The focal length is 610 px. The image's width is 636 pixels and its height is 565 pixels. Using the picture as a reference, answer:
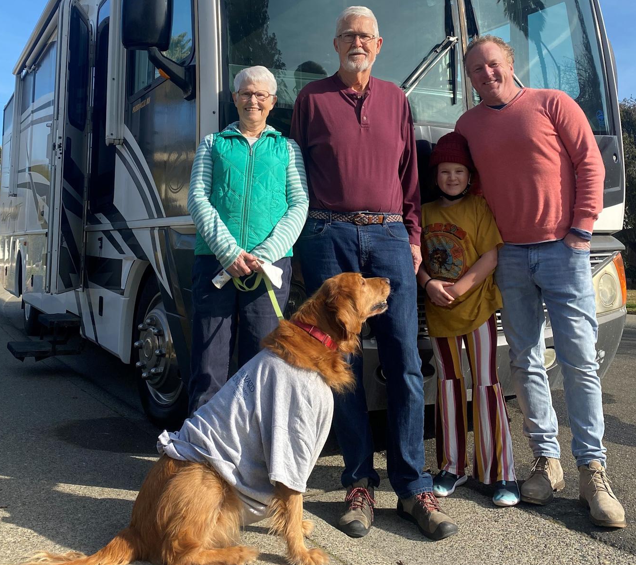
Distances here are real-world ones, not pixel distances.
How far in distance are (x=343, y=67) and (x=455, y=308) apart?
135 centimetres

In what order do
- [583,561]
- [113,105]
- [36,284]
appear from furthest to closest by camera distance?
[36,284]
[113,105]
[583,561]

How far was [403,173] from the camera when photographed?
3.15 m

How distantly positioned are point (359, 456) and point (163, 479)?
0.99 meters

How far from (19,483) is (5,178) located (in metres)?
7.53

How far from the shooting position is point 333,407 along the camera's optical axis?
2640mm

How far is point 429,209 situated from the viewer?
335 cm

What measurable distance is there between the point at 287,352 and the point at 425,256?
3.66 ft

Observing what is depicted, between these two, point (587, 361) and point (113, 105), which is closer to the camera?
point (587, 361)

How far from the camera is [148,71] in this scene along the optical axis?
4169 millimetres

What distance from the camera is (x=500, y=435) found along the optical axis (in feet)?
10.4

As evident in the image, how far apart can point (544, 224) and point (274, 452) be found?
1729 mm

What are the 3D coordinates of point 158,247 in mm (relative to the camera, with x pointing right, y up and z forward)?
(-1003, 223, 3841)

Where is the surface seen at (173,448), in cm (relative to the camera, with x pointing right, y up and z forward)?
(-60, -69, 255)

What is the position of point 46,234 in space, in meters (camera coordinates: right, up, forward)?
(-2.71, 0.48, 6.10)

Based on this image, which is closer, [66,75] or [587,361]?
[587,361]

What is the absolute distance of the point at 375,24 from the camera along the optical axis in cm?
298

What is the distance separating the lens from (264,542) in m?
2.76

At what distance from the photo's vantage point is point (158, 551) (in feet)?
8.09

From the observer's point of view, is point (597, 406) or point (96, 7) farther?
point (96, 7)

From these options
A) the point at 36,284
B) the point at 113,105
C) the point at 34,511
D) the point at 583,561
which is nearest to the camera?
the point at 583,561

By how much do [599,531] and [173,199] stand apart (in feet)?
9.40

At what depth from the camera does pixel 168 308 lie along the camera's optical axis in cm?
378
